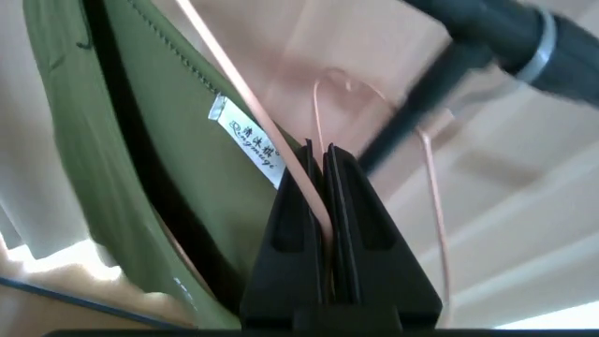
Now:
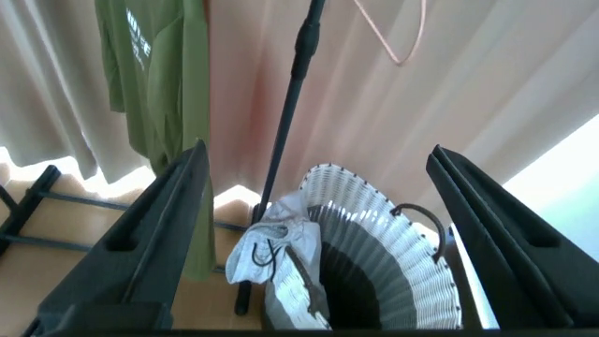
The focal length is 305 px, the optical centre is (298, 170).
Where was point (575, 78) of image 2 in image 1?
[565, 270]
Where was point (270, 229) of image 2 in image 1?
out of view
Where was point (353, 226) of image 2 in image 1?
out of view
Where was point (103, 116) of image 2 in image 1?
[44, 200]
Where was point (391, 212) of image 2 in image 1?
out of view
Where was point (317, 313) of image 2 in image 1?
out of view
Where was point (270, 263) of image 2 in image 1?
out of view
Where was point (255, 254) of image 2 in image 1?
out of view
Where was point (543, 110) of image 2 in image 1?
[527, 286]
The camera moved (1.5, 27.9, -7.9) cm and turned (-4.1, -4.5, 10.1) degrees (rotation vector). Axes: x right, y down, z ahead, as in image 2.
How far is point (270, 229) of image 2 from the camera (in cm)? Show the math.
In image 1: out of view, so can't triangulate
Estimated depth ≈ 57.6 cm
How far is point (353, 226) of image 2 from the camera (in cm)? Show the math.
In image 1: out of view, so can't triangulate
Estimated depth ≈ 86.5 cm
